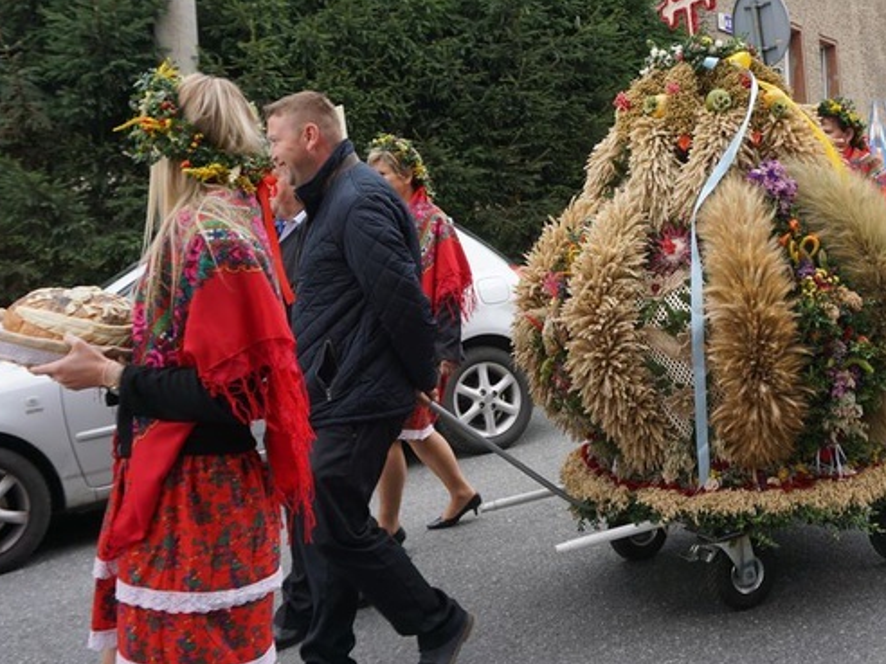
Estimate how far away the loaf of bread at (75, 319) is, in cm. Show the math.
Endpoints: (5, 308), (132, 324)
Physical size ≈ 28.8 cm
Apparent size = √((132 - 5)² + (324 - 308)²) = 128 px
Focal length ≈ 1070 px
Distance = focal length · physical size / apparent size = 1070 · 28.8 / 128 = 240.8 cm
